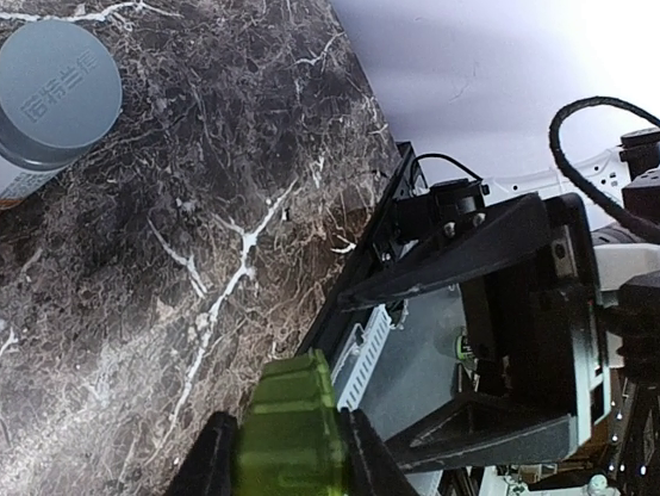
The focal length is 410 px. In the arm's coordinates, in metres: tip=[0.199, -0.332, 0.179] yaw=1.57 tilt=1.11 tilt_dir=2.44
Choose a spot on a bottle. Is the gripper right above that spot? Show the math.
Bottle: at (47, 101)
Where the gripper would land: (289, 428)
Error right in the picture ~ -0.053 m
Error up in the picture ~ 0.095 m
Picture right, in the arm's axes = (cos(yaw), sin(yaw)) = (cos(1.57), sin(1.57)) = (0.001, 1.000)
Picture up, in the arm's axes = (-sin(yaw), cos(yaw)) = (-1.000, 0.001)
Move = error right * picture right + error up * picture up = -0.053 * (0.001, 1.000) + 0.095 * (-1.000, 0.001) = (-0.095, -0.053) m
New position = tip + move = (0.199, -0.332) + (-0.095, -0.053) = (0.104, -0.385) m
Distance to move = sqrt((-0.095)**2 + (-0.053)**2) = 0.109 m
Lined up (within 0.02 m)? 0.109 >= 0.02, so no
